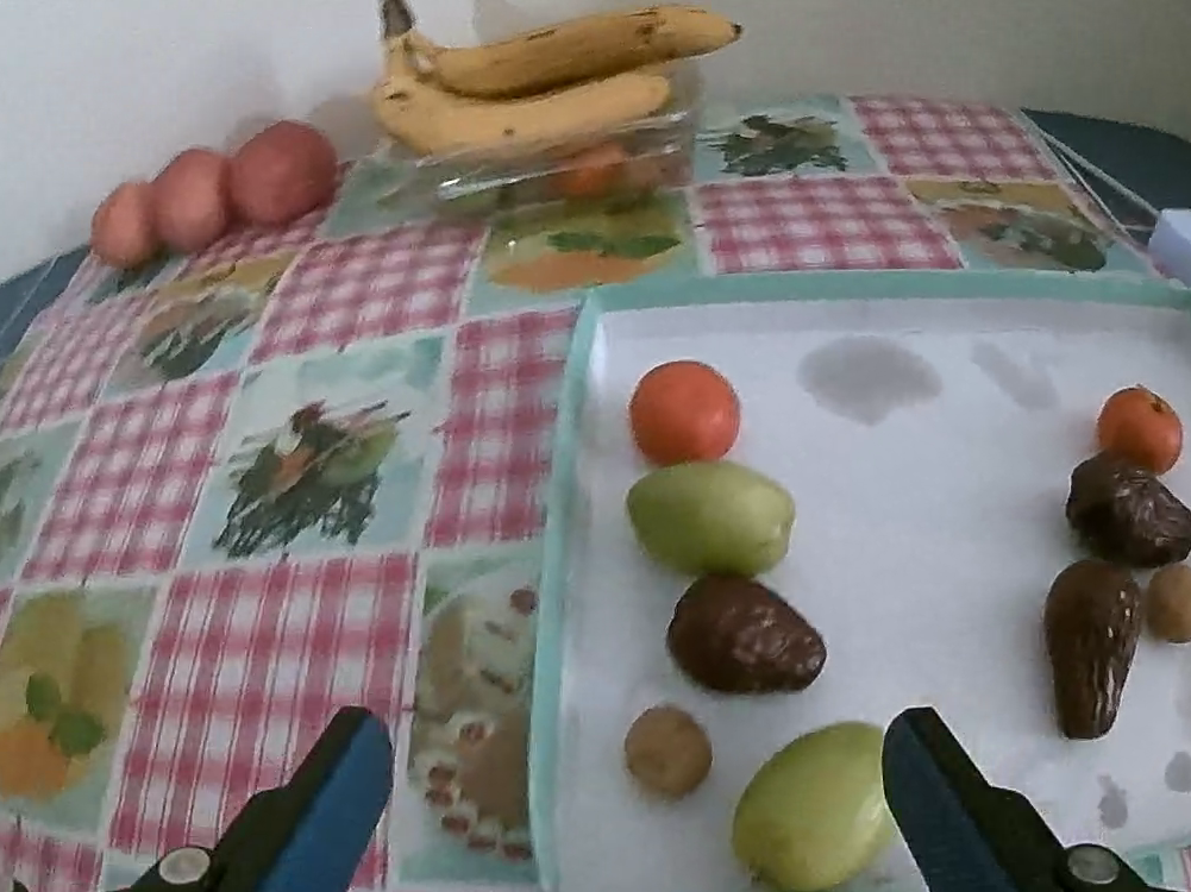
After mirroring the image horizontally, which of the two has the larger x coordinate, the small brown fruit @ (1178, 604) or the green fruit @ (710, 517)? the green fruit
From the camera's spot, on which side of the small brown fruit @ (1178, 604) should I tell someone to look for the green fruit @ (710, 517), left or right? left
